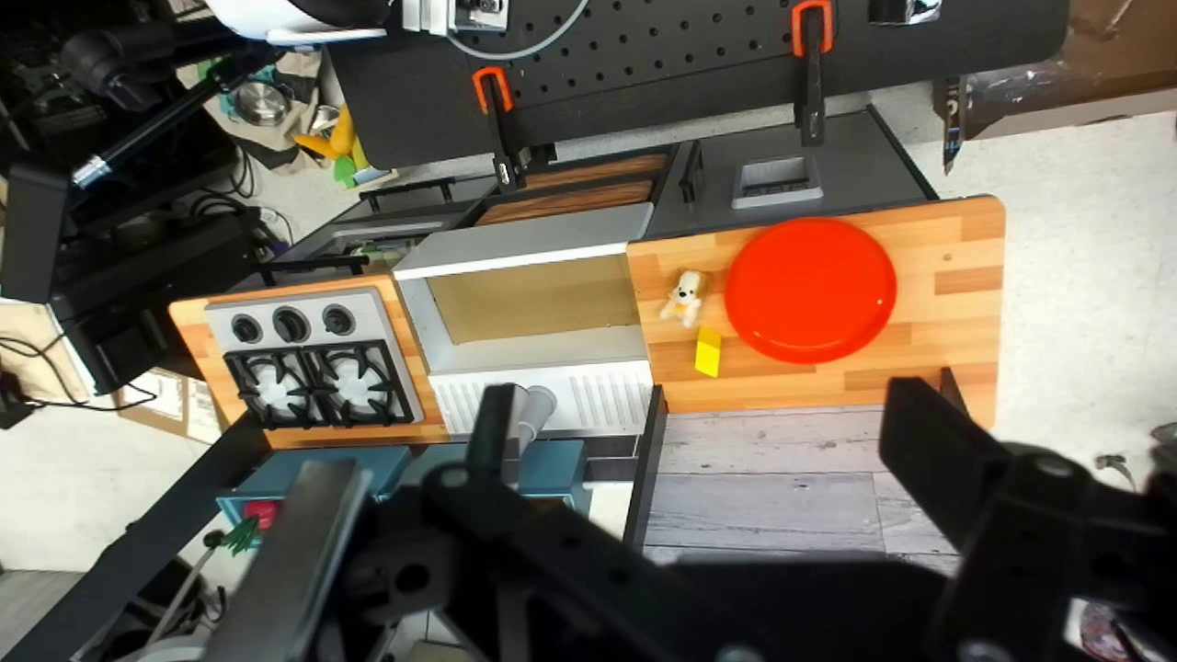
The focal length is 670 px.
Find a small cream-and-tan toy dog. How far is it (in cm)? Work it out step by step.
Position in the image: (684, 302)
Endpoints: (677, 317), (694, 271)
Size in the image = √((694 - 677)² + (317 - 271)²) = 49 px
True size ≈ 5.9 cm
Depth = focal length × true size / size in the image = 670 × 5.9 / 49 = 80.7 cm
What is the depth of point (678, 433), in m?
0.82
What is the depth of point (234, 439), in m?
1.12
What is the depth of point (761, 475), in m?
0.73
